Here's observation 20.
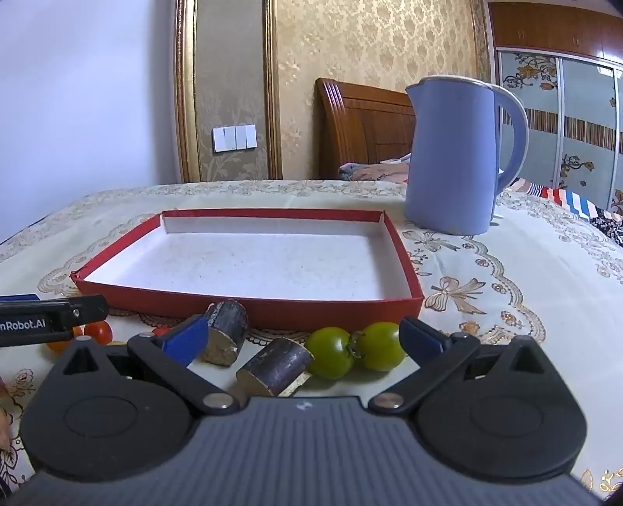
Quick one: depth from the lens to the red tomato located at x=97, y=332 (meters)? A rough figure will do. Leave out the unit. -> 0.18
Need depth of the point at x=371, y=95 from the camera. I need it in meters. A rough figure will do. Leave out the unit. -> 1.32
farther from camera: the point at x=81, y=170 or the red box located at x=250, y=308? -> point at x=81, y=170
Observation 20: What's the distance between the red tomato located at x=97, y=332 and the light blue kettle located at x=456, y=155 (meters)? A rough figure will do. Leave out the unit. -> 0.46
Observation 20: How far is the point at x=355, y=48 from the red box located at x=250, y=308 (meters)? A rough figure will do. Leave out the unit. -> 1.52
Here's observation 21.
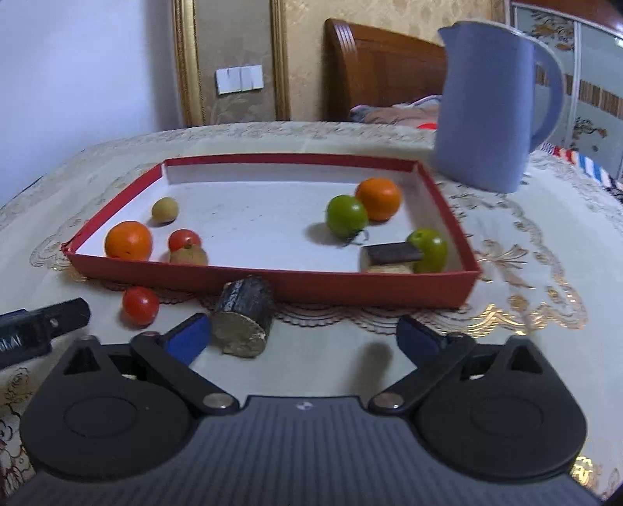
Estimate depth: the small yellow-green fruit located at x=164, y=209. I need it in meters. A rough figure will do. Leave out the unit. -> 0.26
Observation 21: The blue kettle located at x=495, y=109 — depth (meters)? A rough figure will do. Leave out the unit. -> 0.28
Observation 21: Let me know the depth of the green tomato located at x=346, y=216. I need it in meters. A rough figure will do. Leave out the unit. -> 0.22
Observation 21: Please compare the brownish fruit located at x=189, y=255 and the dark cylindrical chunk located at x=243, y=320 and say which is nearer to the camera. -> dark cylindrical chunk
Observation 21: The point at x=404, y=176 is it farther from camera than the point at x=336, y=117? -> no
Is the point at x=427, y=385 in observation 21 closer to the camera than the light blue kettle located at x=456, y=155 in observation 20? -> yes
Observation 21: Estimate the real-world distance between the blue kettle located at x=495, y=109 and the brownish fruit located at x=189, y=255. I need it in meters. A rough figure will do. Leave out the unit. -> 0.38
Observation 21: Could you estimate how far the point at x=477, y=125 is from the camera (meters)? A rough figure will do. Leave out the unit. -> 0.30
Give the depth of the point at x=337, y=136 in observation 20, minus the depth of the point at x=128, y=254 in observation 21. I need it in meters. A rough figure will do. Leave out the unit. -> 0.99
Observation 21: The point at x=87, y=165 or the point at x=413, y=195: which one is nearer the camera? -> point at x=413, y=195
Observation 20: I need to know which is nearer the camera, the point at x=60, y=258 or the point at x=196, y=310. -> point at x=196, y=310
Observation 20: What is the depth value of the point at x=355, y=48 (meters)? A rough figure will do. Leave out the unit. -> 1.24
